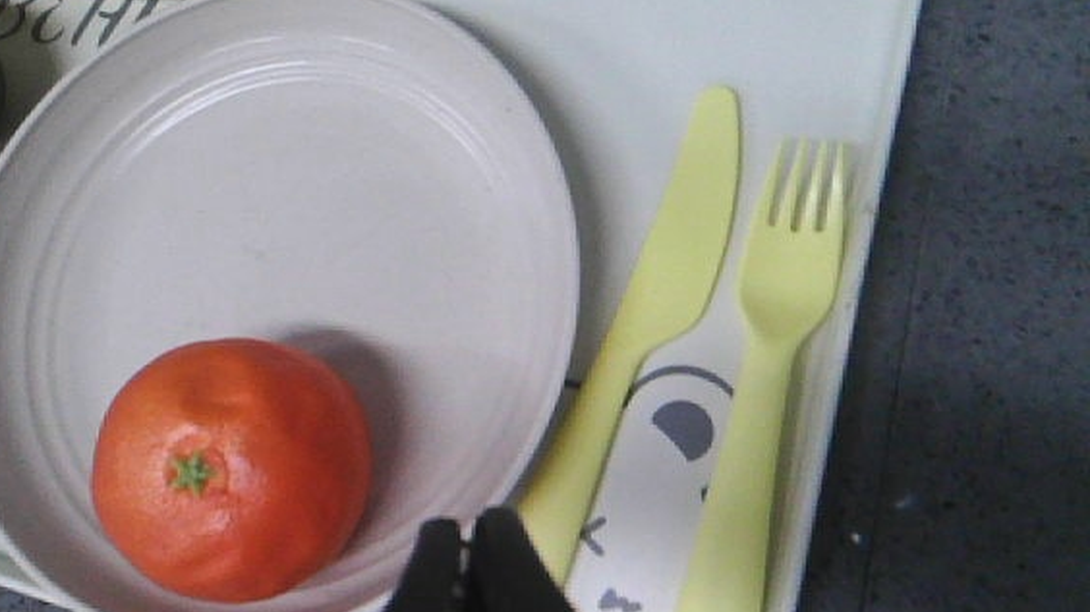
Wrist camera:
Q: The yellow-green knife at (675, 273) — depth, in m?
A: Depth: 0.267 metres.
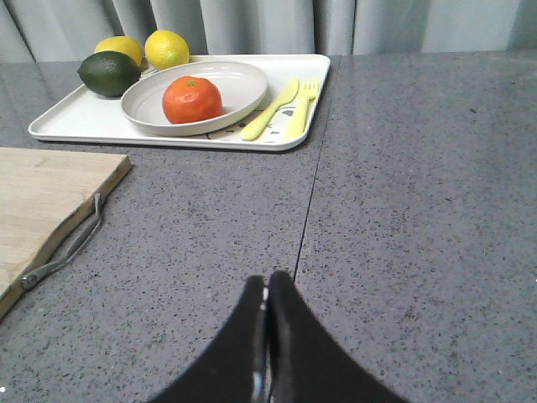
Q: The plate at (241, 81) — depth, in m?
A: Depth: 0.613 metres.
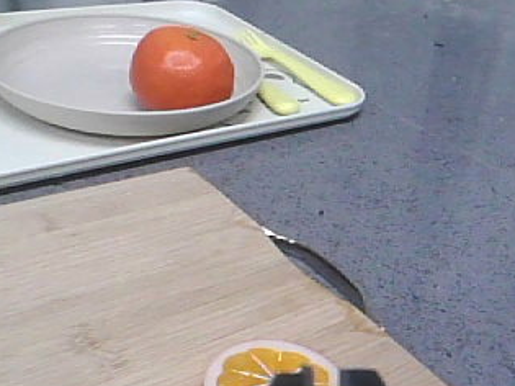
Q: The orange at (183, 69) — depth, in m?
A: Depth: 0.527 metres.
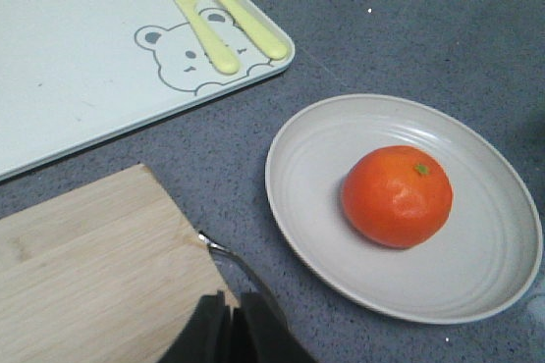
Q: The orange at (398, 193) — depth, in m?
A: Depth: 0.306 metres.
